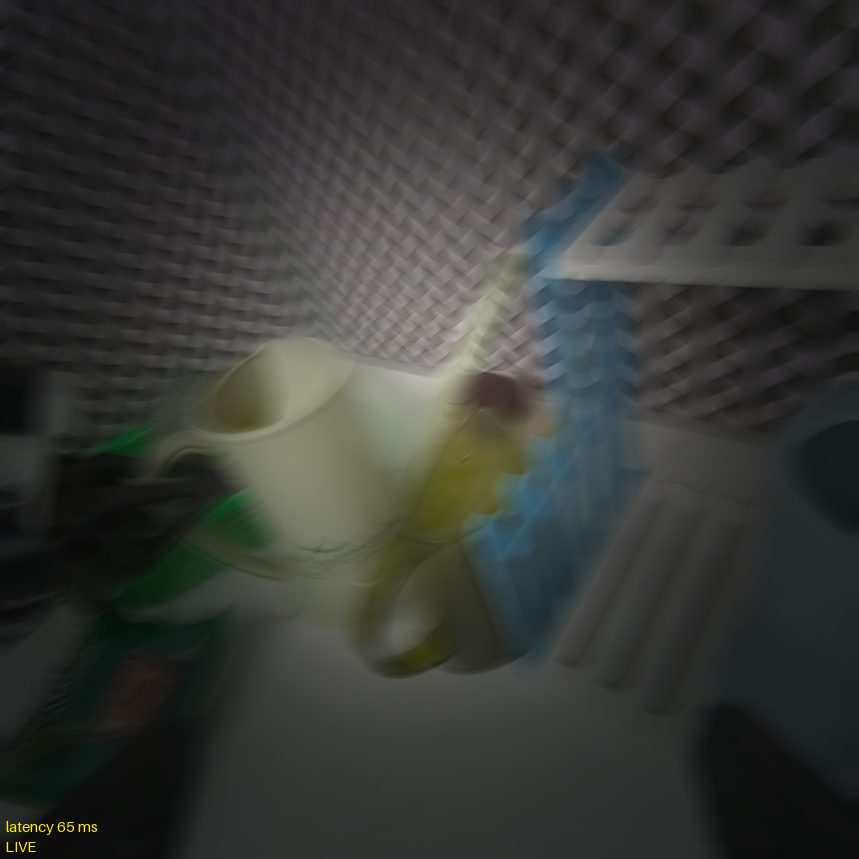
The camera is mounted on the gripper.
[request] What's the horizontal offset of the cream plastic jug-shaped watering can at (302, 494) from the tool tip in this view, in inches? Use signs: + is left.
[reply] 2.3
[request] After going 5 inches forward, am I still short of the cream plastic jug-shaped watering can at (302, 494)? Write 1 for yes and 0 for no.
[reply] 1
